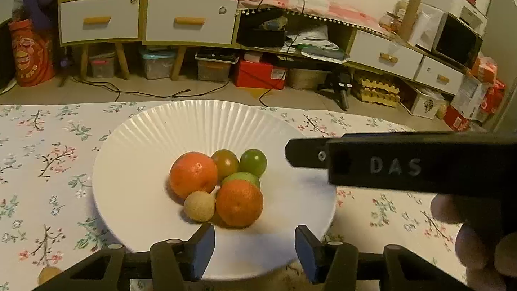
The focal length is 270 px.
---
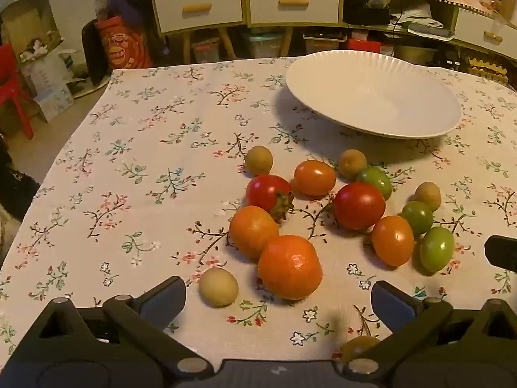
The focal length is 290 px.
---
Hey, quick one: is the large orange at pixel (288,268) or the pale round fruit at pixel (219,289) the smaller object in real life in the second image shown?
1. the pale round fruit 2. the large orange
1
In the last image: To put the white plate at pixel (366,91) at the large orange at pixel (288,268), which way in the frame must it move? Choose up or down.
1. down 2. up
1
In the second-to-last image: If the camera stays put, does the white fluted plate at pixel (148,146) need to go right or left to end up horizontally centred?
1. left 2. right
2
